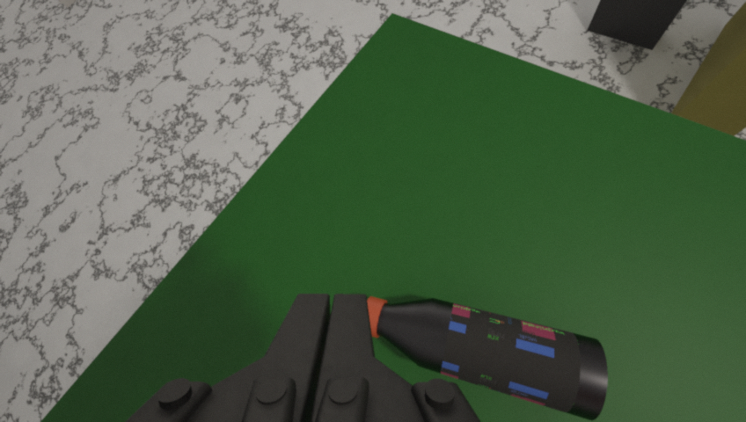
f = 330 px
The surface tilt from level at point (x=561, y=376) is 10°.
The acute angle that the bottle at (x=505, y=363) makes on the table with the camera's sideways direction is 15°.
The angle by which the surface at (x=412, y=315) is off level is 32°.
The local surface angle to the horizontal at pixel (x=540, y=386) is 32°.
